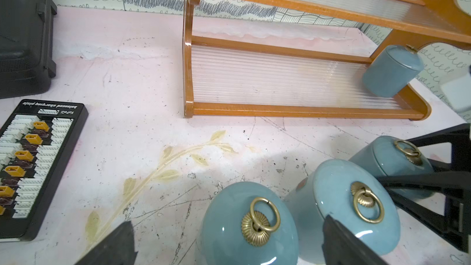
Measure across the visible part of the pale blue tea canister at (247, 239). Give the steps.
Actual size: about 7.4 cm
Edge pixels: (200, 230), (298, 250)
Size in pixels = sqrt((298 - 200)^2 + (250 - 230)^2) = 100 px
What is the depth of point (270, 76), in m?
0.403
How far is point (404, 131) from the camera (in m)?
0.398
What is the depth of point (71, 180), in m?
0.212
